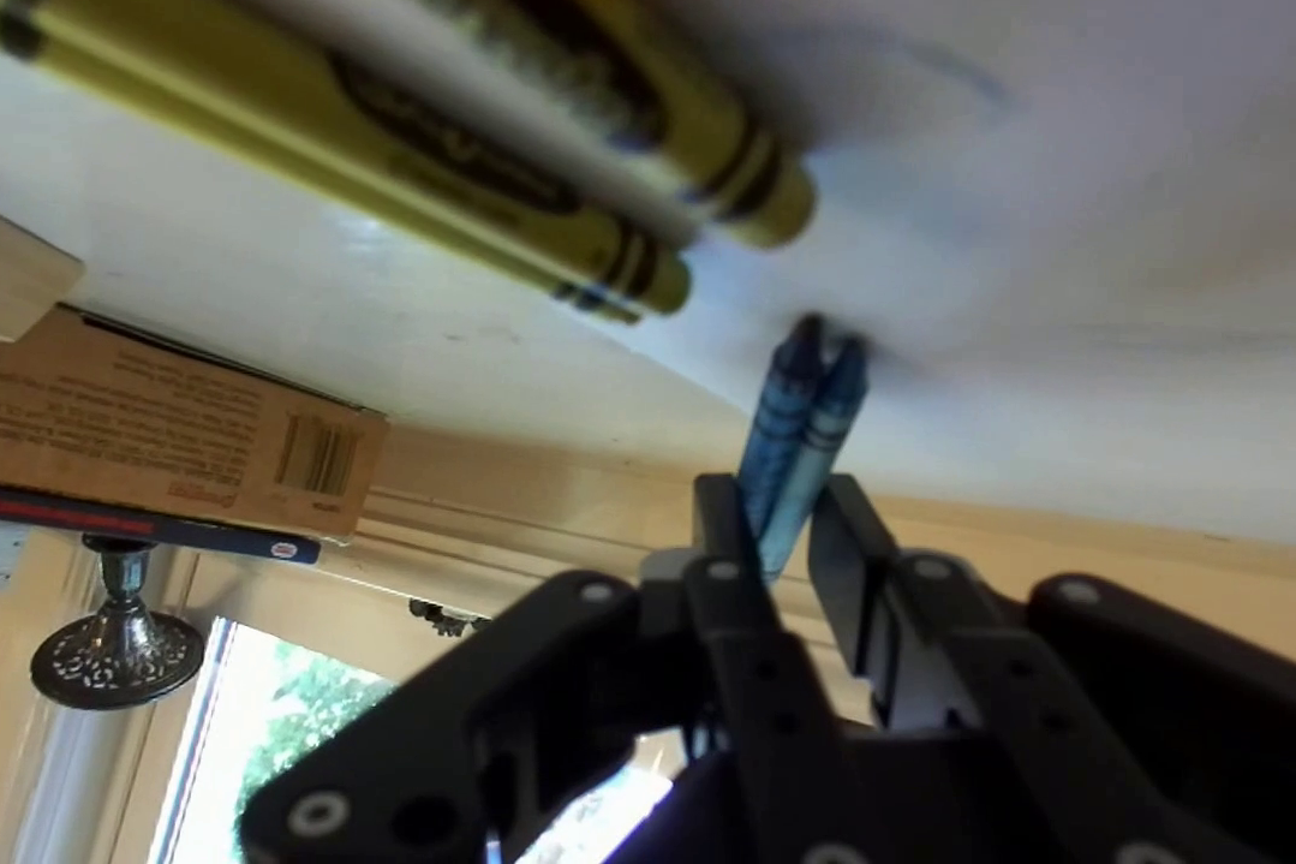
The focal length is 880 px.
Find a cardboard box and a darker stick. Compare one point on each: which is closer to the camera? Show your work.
Cardboard box: at (150, 412), depth: about 27.5 cm
Darker stick: at (774, 425), depth: about 13.9 cm
Compare the depths: 13.9 < 27.5
Answer: darker stick
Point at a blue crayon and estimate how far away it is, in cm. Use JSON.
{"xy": [812, 460], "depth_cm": 14.5}
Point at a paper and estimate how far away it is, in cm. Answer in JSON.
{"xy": [1110, 263], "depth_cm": 8.5}
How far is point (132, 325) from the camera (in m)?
0.268
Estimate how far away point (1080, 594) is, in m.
0.118
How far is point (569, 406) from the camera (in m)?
0.242
